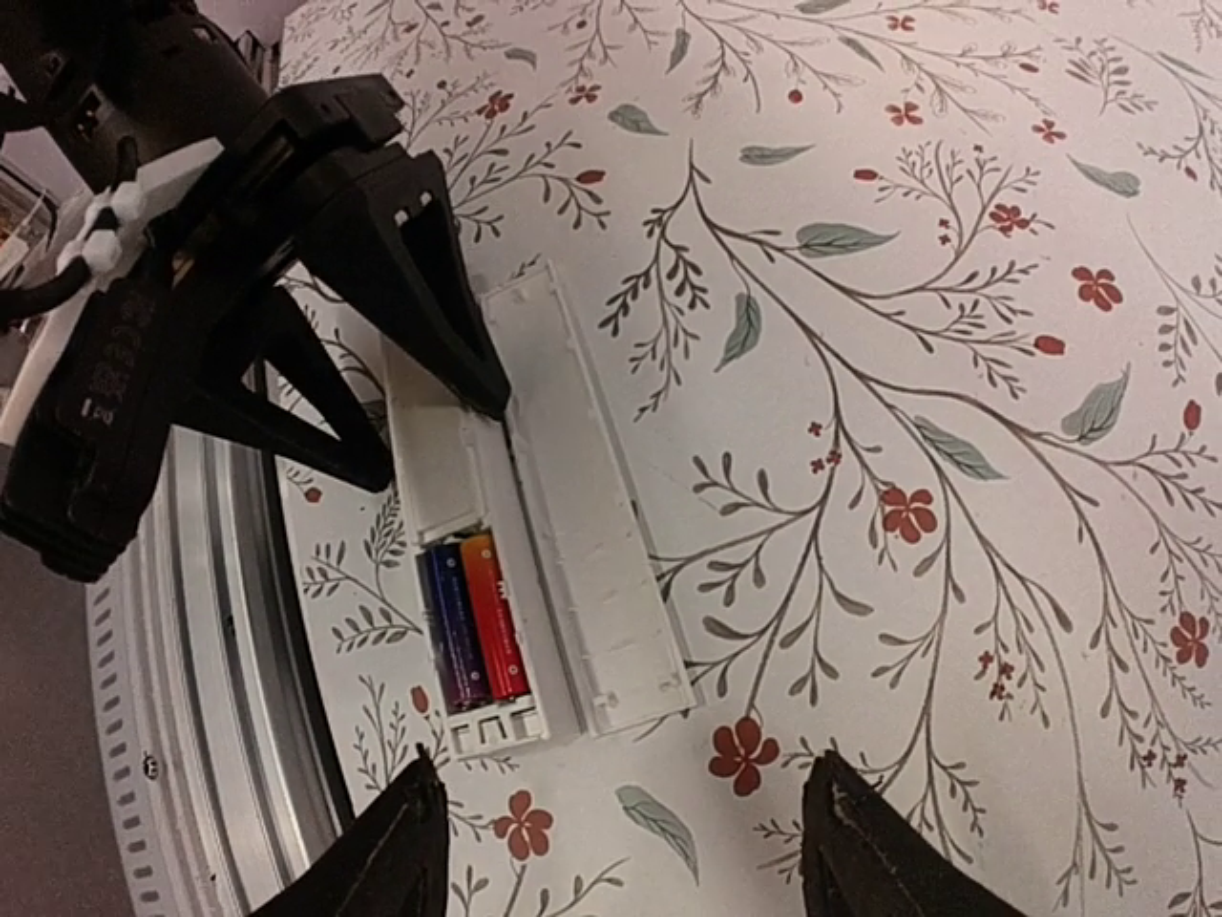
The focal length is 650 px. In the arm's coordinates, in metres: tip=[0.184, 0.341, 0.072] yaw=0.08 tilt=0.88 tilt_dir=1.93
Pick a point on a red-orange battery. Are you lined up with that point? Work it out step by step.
Red-orange battery: at (493, 621)
Going straight down, the gripper lands at: (701, 756)
Offset right in the image ≈ -0.047 m
Offset up in the image ≈ 0.035 m
Image right, in the arm's axes = (cos(yaw), sin(yaw)) = (cos(0.08), sin(0.08)) = (0.997, 0.080)
Image up, in the arm's axes = (-sin(yaw), cos(yaw)) = (-0.080, 0.997)
Move = offset right × image right + offset up × image up = -0.047 × (0.997, 0.080) + 0.035 × (-0.080, 0.997) = (-0.050, 0.031) m
Target = tip + move = (0.184, 0.341) + (-0.050, 0.031) = (0.134, 0.372) m
Length of the move = √((-0.050)² + 0.031²) = 0.059 m
Lined up (within 0.02 m)? 0.059 ≥ 0.02, so no
